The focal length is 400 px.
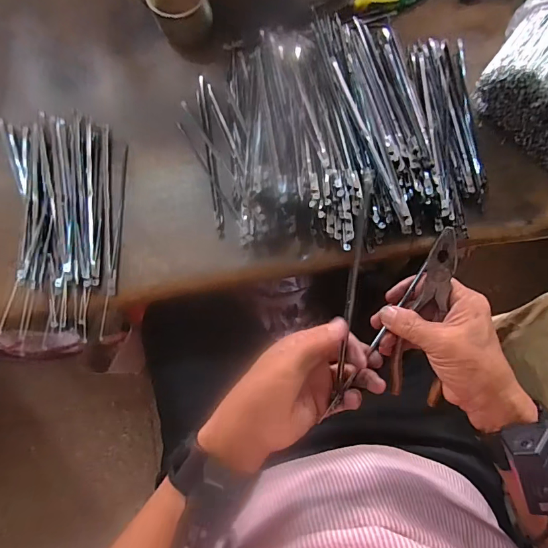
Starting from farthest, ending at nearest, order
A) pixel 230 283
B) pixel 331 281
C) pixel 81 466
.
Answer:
pixel 81 466 → pixel 331 281 → pixel 230 283

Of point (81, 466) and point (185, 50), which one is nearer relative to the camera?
point (185, 50)

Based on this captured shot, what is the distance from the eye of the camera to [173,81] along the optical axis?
0.517m

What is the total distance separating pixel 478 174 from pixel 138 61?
417mm

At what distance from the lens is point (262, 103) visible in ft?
1.516

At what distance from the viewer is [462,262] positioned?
1.040m

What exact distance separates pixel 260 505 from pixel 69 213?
358mm

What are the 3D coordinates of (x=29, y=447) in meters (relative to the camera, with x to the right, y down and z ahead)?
(-0.589, 0.437, 1.065)

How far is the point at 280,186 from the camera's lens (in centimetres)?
41.2

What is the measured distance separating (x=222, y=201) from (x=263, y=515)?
0.318 meters

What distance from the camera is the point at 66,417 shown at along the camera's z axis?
3.528 ft

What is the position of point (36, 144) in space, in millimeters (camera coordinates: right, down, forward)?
(-252, -137, 506)

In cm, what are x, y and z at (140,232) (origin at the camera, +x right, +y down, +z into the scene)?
(-14.0, -4.2, 47.6)

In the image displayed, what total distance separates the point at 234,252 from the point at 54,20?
362mm

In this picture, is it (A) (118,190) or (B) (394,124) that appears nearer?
(B) (394,124)

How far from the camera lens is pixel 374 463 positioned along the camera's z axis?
36.2 centimetres

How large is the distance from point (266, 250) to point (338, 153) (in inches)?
4.93

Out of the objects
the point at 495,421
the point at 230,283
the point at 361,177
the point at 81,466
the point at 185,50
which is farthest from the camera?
the point at 81,466

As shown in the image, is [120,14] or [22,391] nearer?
[120,14]

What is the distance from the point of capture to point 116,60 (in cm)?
53.6

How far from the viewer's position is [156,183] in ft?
1.601

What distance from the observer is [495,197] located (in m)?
0.430

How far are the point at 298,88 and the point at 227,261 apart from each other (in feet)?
0.636
